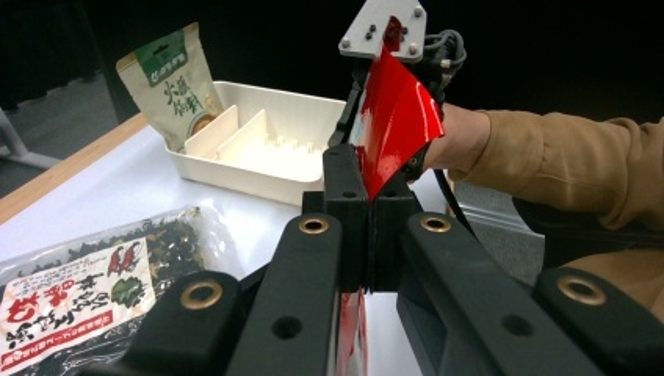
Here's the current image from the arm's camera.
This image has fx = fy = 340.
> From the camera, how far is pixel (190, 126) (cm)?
Looks like 46.3 cm.
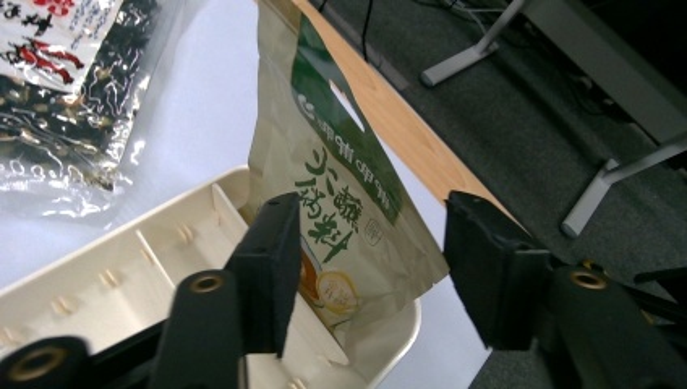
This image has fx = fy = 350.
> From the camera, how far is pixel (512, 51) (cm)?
Looks like 168.4 cm.
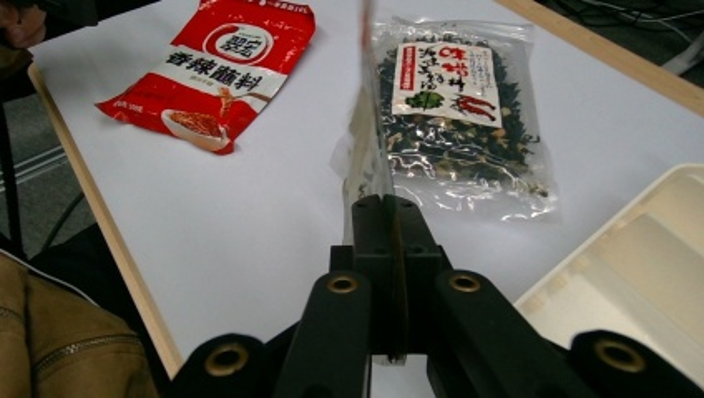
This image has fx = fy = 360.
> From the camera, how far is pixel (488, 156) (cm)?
Looks like 30.6 cm.
